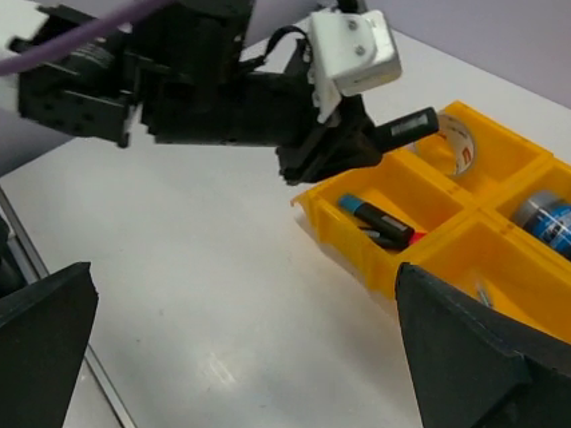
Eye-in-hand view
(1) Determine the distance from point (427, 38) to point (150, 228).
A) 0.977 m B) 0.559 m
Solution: B
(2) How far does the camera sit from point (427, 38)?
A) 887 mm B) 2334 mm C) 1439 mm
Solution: A
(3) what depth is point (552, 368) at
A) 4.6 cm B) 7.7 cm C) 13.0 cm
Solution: B
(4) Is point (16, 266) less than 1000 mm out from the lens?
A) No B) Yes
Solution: B
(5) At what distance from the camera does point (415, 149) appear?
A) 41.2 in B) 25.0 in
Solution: B
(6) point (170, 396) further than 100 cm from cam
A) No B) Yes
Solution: A
